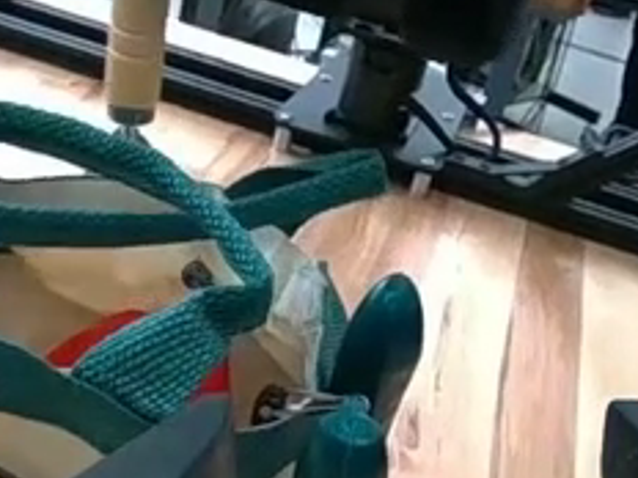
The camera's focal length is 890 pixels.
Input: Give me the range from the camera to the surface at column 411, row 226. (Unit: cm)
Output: 61.3 cm.
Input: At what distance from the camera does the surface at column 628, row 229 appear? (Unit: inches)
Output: 25.9 in.
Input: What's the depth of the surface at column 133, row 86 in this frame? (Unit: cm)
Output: 28.7 cm.
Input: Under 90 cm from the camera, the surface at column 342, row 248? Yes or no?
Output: Yes.
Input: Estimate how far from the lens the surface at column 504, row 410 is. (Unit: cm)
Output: 45.2 cm.
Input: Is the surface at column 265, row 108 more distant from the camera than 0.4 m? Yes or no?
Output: Yes.
